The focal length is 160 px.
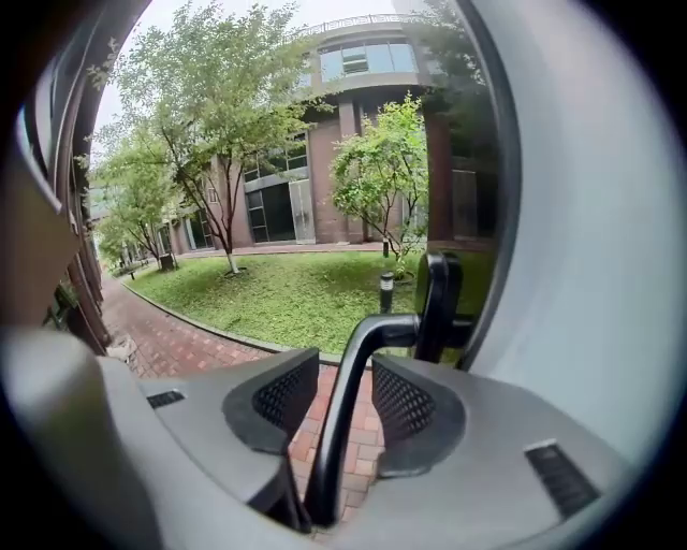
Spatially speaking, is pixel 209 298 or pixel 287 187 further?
pixel 287 187

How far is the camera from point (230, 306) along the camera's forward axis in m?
2.27

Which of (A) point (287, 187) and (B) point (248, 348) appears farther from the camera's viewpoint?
(A) point (287, 187)

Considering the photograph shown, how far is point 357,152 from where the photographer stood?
2.04 m

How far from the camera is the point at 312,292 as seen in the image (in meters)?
2.56

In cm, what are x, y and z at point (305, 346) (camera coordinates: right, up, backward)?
(-39.8, -75.1, -150.3)

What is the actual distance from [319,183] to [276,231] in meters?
2.87

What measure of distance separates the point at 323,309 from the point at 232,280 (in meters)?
2.61

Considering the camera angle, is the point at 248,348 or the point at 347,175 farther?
the point at 347,175

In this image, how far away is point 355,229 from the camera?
18.884 ft

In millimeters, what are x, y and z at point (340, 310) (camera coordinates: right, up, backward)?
(-56, -511, -2041)

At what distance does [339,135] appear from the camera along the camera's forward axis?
15.407 ft

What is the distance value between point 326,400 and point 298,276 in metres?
2.54

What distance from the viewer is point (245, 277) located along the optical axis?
337.8cm

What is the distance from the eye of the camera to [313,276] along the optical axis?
3.19 metres

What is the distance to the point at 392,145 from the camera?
1.49 metres

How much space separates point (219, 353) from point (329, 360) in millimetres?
1250
